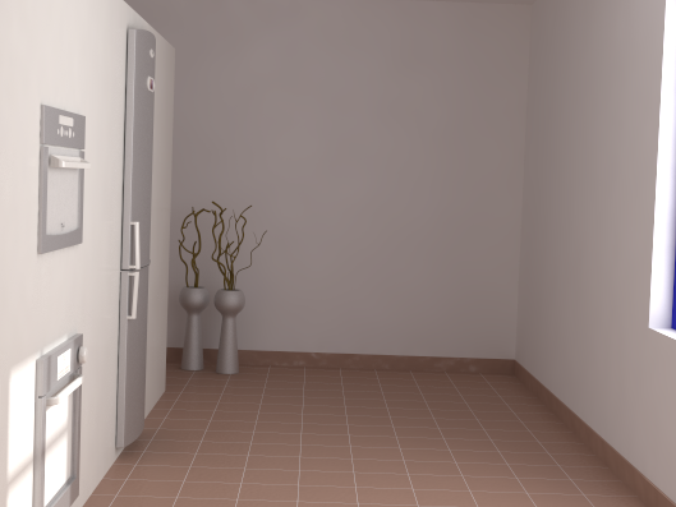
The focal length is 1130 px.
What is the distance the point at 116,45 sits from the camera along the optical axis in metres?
4.66

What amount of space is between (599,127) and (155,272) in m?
2.43

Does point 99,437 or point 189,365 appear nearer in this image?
point 99,437

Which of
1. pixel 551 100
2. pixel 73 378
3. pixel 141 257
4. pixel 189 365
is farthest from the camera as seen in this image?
pixel 189 365

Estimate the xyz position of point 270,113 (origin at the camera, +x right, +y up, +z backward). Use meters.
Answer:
(-0.46, 0.95, -7.61)

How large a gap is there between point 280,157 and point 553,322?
2217mm

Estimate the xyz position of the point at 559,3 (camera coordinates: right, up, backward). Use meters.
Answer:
(1.31, 1.48, -6.71)

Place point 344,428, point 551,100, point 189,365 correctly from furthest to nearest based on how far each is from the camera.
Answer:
point 189,365 > point 551,100 > point 344,428

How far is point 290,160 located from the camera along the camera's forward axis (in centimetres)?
763

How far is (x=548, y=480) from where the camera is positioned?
4.95 metres

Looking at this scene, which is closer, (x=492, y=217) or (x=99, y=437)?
(x=99, y=437)

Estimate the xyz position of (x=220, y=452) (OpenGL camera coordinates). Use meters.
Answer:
(-0.54, -0.92, -5.22)

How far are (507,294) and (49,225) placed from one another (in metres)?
4.67

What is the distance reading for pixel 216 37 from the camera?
7.57 metres

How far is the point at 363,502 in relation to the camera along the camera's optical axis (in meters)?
4.50

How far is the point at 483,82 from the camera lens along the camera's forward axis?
25.0ft

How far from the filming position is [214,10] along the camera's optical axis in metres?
7.56

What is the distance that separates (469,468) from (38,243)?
2465mm

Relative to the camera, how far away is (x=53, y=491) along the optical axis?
374 cm

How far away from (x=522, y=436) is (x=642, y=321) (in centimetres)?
125

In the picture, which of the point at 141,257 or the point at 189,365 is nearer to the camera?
the point at 141,257

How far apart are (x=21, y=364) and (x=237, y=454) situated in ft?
6.74

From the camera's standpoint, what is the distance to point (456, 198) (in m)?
7.67
